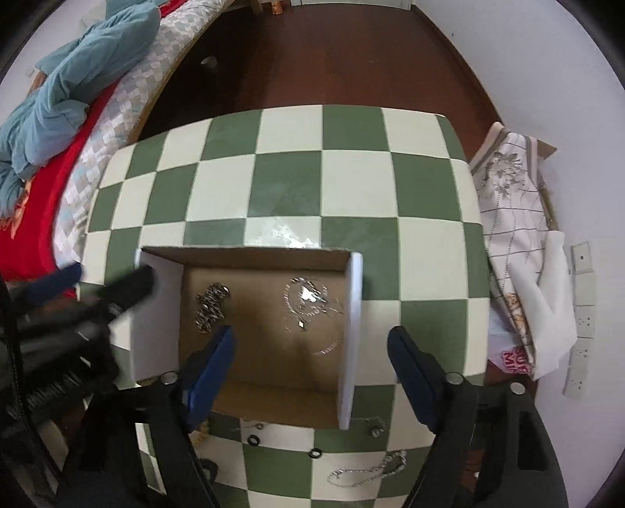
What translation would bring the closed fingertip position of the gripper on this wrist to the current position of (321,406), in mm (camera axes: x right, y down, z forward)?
(7, 77, 41)

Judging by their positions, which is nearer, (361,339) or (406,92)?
(361,339)

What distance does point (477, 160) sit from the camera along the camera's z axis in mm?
473

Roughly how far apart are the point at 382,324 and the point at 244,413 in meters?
0.140

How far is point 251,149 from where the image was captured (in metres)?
0.253

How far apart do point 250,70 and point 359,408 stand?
4.336 ft

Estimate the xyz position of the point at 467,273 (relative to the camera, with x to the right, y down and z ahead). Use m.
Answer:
(0.159, 0.009, 0.208)

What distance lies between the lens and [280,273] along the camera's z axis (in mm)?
223

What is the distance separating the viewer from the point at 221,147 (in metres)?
0.258

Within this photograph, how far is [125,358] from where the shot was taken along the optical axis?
22.5cm

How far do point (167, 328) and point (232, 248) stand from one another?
0.123m

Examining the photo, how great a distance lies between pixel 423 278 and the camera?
0.212 meters

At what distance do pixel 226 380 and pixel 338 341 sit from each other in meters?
0.119

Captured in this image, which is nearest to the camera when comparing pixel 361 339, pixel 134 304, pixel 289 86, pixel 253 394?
pixel 134 304

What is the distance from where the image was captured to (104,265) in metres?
0.250

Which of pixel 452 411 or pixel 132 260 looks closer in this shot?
pixel 452 411

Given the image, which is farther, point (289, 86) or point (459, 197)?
point (289, 86)

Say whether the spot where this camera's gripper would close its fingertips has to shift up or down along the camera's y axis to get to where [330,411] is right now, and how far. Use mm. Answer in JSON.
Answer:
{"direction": "down", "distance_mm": 75}

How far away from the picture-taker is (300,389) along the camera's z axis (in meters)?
0.206

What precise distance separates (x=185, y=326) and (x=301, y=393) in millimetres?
136

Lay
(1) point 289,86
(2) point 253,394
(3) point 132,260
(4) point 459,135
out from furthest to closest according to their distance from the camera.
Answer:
1. (1) point 289,86
2. (4) point 459,135
3. (3) point 132,260
4. (2) point 253,394

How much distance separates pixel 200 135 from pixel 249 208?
0.485ft

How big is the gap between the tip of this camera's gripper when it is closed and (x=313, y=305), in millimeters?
87

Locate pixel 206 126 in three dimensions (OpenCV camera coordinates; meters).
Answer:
(-0.143, -0.190, 0.268)

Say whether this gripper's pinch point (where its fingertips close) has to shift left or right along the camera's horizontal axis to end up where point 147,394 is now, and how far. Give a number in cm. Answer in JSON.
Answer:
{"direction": "left", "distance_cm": 5.8}

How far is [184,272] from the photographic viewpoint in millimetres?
232

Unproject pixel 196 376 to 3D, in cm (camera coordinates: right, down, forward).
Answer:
(-4.1, 4.0, 7.2)
